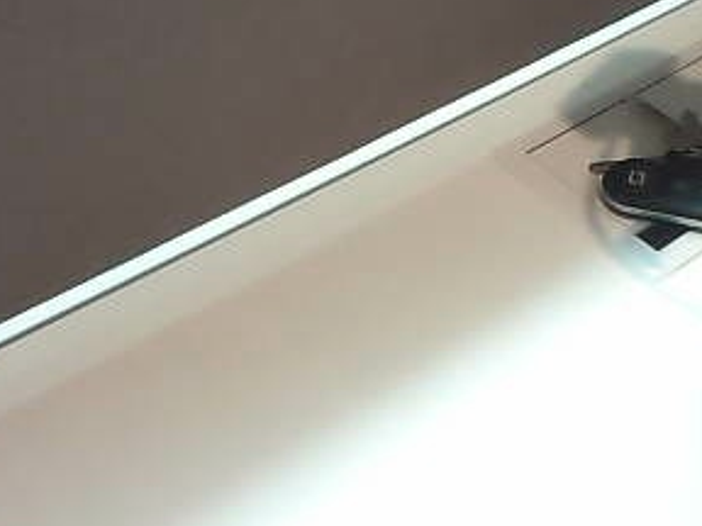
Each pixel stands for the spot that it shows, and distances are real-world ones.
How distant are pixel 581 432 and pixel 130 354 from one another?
0.188m

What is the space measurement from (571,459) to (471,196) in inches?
6.12

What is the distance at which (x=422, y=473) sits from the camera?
43.0 cm

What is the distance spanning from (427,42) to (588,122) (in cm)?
10.7

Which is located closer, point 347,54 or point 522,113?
point 347,54

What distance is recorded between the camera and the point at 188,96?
456 mm

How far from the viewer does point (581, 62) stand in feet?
1.995

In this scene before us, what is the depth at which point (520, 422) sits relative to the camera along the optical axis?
44.1 cm

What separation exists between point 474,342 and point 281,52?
0.482ft

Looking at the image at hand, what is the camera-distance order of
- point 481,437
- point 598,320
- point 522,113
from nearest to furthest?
point 481,437 → point 598,320 → point 522,113

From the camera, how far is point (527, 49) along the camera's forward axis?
56.5 cm

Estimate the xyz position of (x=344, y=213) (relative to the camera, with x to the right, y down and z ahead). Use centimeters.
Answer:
(-0.3, -2.4, 53.4)

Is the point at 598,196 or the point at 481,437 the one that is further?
the point at 598,196

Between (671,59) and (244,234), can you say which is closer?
(244,234)

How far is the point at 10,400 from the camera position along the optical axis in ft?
1.553

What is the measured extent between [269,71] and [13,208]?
0.112m

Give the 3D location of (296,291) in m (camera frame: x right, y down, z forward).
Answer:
(-0.024, 0.012, 0.502)

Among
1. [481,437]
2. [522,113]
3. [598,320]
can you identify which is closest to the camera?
[481,437]

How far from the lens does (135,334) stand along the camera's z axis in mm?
492

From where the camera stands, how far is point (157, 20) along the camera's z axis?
42.6cm

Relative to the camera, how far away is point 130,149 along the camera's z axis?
457 mm

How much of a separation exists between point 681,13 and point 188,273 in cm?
33.2

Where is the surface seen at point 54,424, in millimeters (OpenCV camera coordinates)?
(-112, 61, 462)
